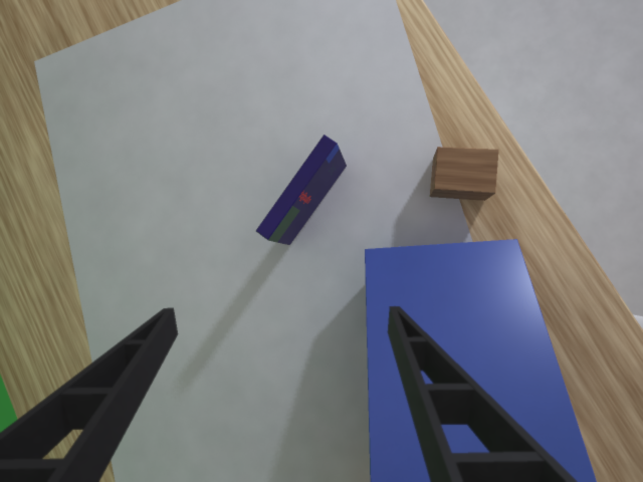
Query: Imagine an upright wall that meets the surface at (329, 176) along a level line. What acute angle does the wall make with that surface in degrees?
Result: approximately 0 deg
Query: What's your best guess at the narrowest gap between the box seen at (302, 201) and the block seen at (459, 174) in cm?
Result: approximately 6.9 cm
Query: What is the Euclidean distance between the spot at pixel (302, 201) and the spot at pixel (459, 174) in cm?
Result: approximately 11.4 cm
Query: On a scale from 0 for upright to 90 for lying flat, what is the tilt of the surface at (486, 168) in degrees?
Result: approximately 90 deg
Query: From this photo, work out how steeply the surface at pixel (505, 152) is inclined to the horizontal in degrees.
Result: approximately 0 deg
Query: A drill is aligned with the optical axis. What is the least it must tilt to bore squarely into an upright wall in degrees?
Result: approximately 79 deg
